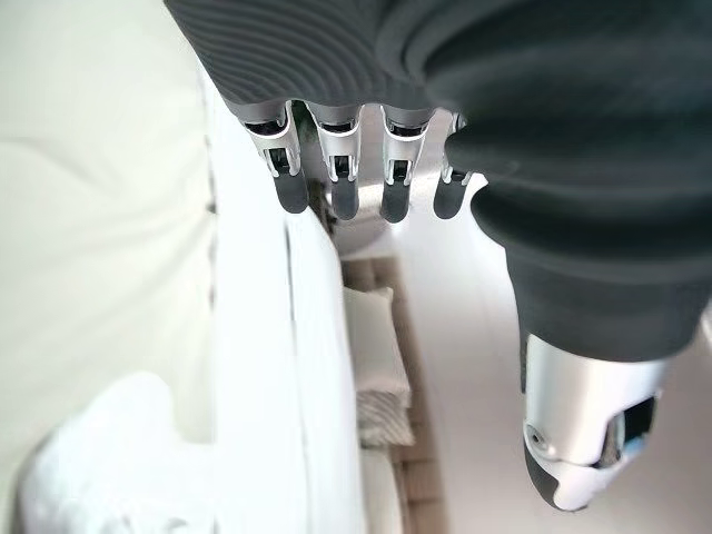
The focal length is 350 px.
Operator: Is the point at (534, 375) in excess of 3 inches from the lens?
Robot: Yes
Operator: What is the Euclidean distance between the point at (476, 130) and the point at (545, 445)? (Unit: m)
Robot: 0.132 metres
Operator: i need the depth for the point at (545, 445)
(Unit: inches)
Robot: 5.6 inches
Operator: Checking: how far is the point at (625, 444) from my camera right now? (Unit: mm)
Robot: 125 millimetres
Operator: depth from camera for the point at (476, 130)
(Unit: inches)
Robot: 2.5 inches
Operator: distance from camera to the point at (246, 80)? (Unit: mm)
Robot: 81 millimetres
